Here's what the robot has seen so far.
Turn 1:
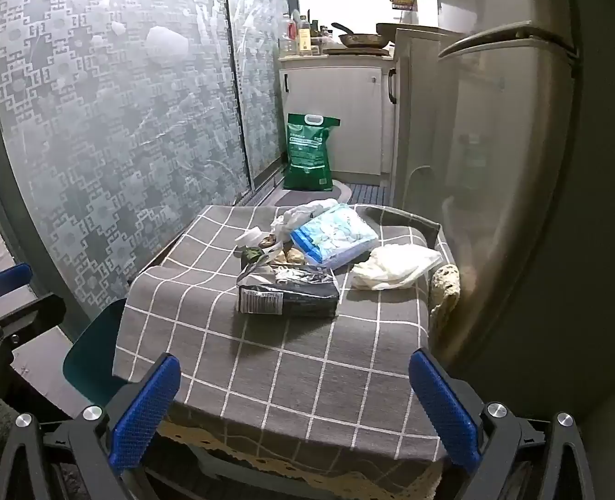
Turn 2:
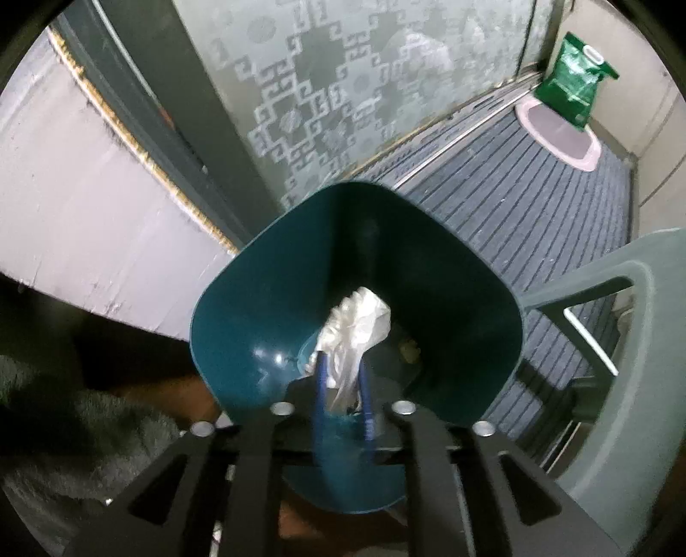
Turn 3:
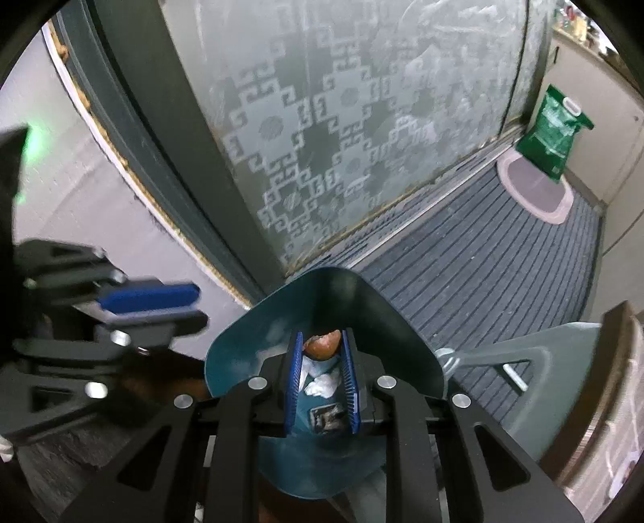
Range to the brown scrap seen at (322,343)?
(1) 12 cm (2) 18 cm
1
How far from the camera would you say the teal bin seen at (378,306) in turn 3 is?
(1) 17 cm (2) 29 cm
2
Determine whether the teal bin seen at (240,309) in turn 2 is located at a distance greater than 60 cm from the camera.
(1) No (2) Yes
1
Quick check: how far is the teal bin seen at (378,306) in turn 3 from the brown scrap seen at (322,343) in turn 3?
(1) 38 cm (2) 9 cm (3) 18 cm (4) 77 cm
3
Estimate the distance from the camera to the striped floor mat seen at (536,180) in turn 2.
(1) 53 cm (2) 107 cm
1
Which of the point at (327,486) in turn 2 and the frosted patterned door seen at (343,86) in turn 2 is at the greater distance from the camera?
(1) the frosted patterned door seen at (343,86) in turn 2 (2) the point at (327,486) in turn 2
1
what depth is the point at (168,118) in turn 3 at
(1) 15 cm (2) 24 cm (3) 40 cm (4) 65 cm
1
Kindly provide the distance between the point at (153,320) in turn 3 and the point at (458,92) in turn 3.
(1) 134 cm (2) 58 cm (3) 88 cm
2
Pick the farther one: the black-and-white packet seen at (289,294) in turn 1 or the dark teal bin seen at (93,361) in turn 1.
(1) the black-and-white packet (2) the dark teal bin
2
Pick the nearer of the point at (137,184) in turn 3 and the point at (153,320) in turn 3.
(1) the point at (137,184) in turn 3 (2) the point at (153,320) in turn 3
2
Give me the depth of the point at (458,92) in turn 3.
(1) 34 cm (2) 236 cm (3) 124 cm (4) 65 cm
1
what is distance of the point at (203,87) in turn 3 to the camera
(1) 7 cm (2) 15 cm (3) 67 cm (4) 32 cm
2
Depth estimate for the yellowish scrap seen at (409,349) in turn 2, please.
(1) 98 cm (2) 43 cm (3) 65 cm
2
